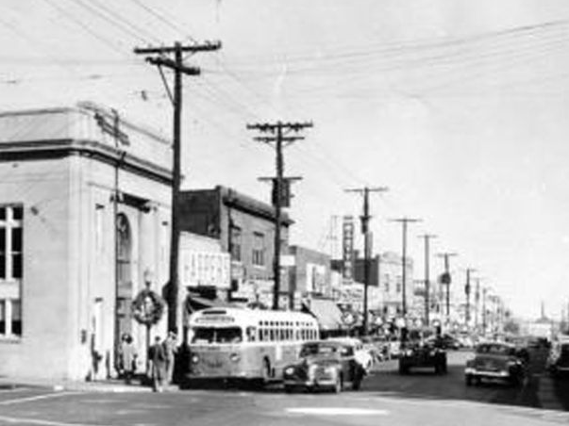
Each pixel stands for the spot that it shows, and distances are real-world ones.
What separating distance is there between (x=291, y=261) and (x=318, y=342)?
21.4 metres

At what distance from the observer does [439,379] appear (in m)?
45.8

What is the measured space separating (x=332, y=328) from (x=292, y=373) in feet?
134

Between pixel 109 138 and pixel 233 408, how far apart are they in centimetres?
2197

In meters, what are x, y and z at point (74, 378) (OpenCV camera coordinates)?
(-7.53, 5.93, 41.35)

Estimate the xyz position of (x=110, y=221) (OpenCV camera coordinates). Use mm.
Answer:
(-6846, 354, 45529)

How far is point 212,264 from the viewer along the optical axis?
5347 centimetres

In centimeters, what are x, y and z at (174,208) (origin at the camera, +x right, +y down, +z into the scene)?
(-368, -14, 3847)

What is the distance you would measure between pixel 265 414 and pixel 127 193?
2365 centimetres

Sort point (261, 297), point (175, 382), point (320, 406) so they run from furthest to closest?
1. point (261, 297)
2. point (175, 382)
3. point (320, 406)

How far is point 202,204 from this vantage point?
66.0 metres

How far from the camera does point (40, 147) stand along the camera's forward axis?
139 feet

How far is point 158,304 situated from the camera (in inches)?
1497

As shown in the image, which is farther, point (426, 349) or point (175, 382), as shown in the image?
point (426, 349)

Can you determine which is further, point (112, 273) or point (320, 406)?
point (112, 273)

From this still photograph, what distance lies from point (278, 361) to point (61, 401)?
12.0 meters

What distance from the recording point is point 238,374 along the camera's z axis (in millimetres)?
36731

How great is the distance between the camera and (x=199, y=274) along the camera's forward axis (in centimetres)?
5225

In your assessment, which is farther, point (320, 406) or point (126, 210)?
point (126, 210)

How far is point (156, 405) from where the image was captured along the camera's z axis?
2704 centimetres

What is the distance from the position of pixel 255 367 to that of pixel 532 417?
1367cm

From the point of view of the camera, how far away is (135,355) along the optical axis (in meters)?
43.6

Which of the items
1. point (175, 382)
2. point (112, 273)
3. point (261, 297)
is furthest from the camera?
point (261, 297)
